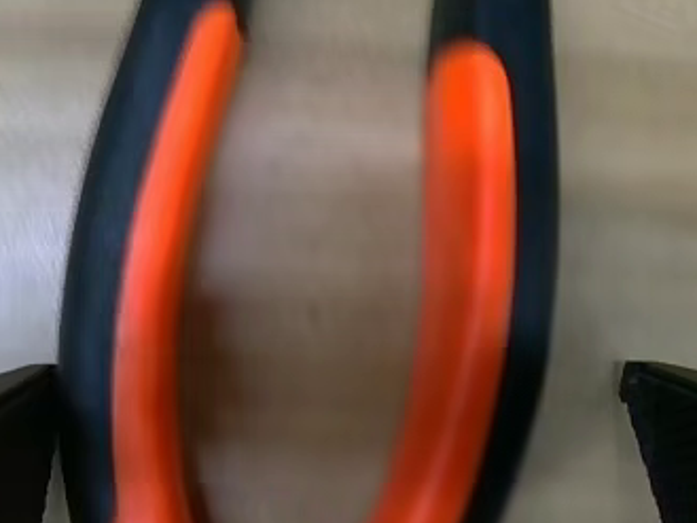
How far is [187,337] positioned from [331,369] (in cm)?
1.8

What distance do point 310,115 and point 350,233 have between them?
1.6 cm

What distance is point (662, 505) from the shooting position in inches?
3.61

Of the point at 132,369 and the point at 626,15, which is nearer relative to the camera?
the point at 132,369

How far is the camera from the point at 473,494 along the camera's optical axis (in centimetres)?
9.0

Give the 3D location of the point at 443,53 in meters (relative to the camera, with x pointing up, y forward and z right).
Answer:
(0.023, 0.095, 0.010)

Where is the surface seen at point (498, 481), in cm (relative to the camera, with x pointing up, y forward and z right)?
(-2.4, 9.1, 1.6)

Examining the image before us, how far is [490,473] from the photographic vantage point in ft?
0.30

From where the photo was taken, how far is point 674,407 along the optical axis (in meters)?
0.09

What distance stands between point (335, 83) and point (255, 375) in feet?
0.12

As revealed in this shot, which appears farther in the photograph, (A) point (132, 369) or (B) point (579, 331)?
(B) point (579, 331)

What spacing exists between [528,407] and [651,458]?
14 mm

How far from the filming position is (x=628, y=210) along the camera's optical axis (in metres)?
0.11

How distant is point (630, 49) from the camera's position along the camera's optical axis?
11.2cm

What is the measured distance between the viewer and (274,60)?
106mm

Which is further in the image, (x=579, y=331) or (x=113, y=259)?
(x=579, y=331)

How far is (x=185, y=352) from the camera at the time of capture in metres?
0.10

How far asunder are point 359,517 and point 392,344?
0.02 m

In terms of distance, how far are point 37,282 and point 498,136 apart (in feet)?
0.18

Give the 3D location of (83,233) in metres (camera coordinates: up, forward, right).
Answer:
(0.003, 0.089, -0.029)

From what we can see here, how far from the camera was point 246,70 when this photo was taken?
105 millimetres
